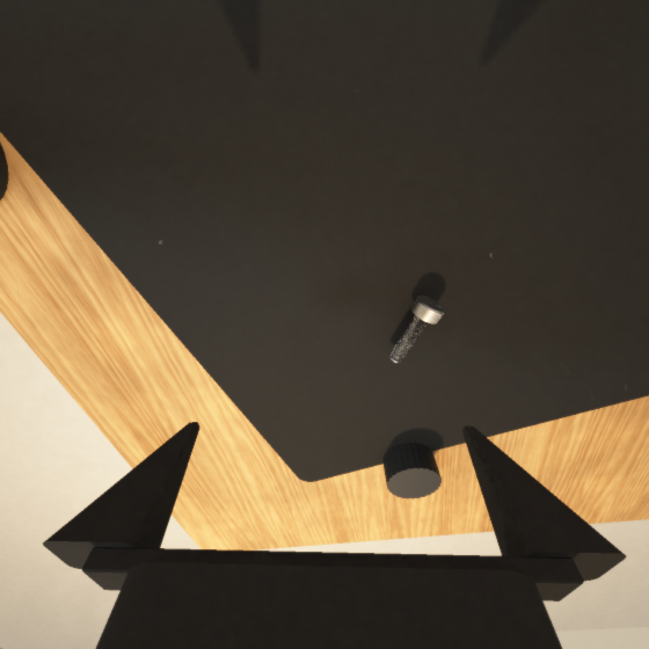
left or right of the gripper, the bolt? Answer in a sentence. Aligning the TCP with the bolt requires a shift to the right.
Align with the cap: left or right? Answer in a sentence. Compared with the jaws, the cap is off to the right.
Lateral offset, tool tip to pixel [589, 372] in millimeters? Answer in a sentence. The side offset from the fingertips to pixel [589, 372] works out to 237 millimetres right.
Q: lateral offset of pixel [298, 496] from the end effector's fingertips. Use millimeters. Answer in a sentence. The arm's lateral step to align the jaws with pixel [298, 496] is 39 millimetres left.
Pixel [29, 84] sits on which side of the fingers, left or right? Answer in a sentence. In the photo, pixel [29, 84] is found to the left of the gripper.
